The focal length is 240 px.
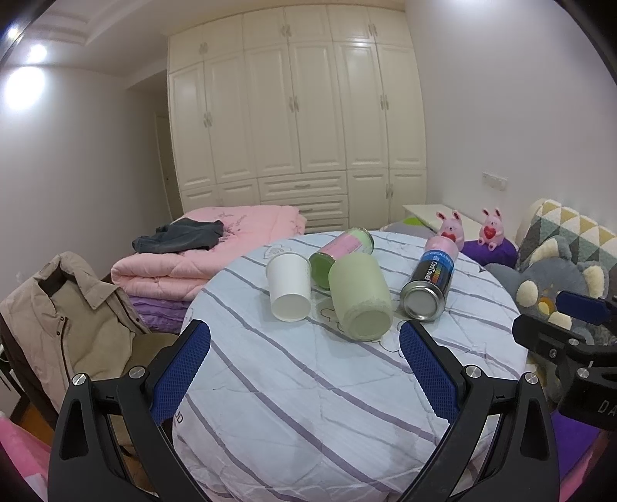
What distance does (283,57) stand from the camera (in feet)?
5.035

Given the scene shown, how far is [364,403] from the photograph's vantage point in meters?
0.185

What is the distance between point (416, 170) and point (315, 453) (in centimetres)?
227.4

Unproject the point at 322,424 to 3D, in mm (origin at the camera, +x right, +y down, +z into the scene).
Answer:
(17, 149, 168)

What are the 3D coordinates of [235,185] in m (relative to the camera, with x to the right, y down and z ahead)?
(-0.603, -0.617, 2.029)

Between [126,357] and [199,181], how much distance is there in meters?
1.800

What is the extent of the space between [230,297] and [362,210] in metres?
1.911

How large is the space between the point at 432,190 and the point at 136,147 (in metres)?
3.607

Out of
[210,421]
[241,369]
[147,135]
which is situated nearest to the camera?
[210,421]

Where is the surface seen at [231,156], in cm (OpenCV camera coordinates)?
(-63.3, -86.6, 191.7)

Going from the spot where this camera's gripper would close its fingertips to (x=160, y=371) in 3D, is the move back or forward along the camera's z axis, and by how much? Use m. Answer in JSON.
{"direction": "back", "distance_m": 0.065}

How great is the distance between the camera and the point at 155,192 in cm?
300.0

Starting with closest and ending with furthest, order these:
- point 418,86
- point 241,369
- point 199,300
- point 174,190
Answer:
point 241,369 < point 199,300 < point 418,86 < point 174,190

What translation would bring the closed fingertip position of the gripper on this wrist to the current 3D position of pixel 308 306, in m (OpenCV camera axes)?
(0.008, 0.033, 0.172)

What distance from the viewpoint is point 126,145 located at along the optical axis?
2212mm

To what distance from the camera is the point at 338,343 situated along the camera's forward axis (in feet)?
0.871

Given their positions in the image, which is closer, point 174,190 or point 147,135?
point 147,135

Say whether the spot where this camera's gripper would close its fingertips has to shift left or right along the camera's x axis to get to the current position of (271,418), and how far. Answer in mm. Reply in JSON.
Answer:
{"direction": "left", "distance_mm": 28}

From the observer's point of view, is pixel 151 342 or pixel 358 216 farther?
pixel 358 216

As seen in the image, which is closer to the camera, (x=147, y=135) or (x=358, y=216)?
(x=358, y=216)

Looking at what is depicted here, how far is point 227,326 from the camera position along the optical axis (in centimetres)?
30.9

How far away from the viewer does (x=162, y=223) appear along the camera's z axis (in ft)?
10.542

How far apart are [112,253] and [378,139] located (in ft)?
10.013

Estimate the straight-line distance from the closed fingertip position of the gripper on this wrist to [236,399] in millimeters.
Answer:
145

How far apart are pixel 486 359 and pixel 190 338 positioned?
29.0 cm

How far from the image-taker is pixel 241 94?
1.682 metres

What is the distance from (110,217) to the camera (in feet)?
6.784
